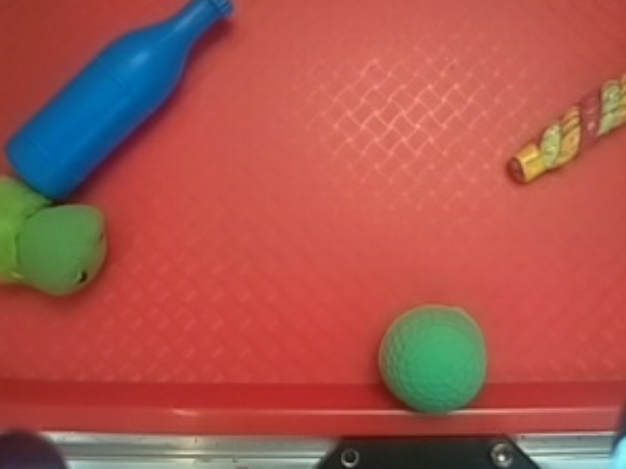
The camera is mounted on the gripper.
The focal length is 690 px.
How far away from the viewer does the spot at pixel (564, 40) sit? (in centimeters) 29.5 centimeters
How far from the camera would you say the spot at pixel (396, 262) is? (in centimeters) 29.3 centimeters
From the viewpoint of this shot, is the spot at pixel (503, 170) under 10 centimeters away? No
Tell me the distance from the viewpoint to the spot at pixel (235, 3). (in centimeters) 30.2 centimeters
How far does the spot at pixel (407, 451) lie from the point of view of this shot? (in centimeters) 27.3 centimeters
